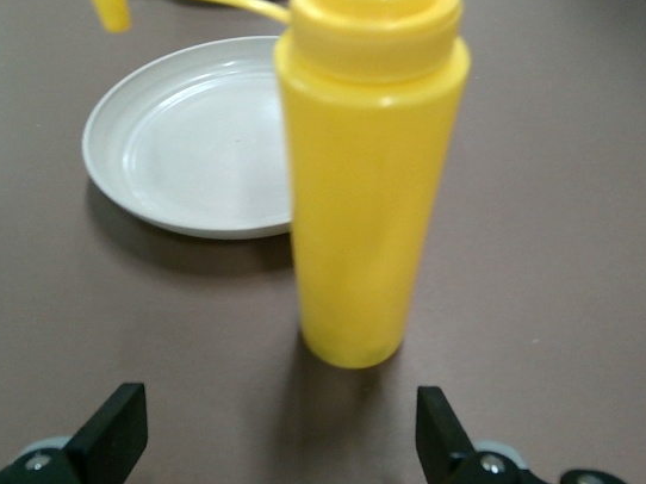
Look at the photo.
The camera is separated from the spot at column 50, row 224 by 25.8 cm.
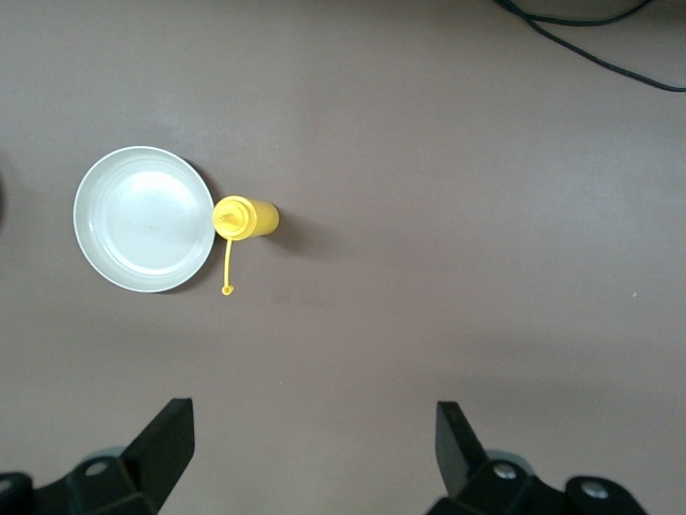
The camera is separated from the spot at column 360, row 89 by 55.5 cm.
